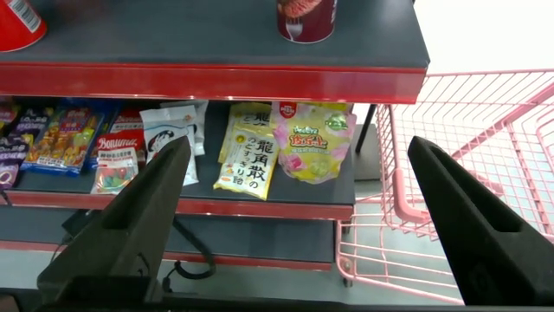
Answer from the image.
(1) distance from camera to pixel column 22, row 209? Use metres.
Solution: 1.113 m
(2) Tell me the distance between the camera and pixel column 112, row 284. Use metres.
Solution: 0.061 m
(3) How far is pixel column 251, row 85 from me, looking through this camera? Use metres.
Solution: 0.314 m
(4) distance camera pixel column 265, row 22
Use metres.
Solution: 0.332 m
(5) Can you tell if pixel column 479, row 268 is closer to the camera than pixel column 68, row 103? (yes/no)
Solution: yes
